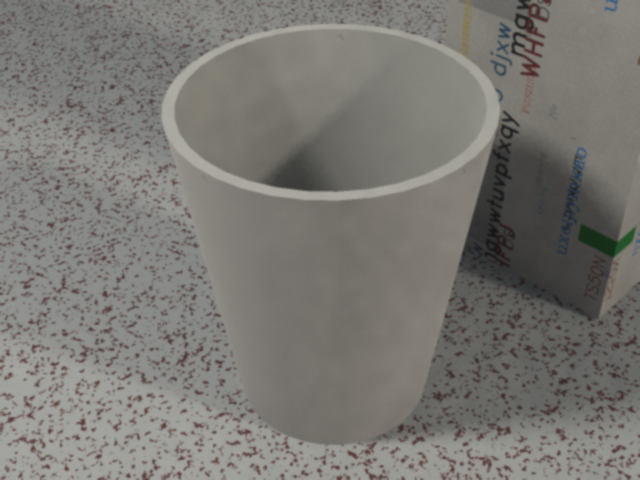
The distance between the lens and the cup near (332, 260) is 8 inches.
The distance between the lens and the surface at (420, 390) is 10 inches.
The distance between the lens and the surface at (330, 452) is 10 inches.
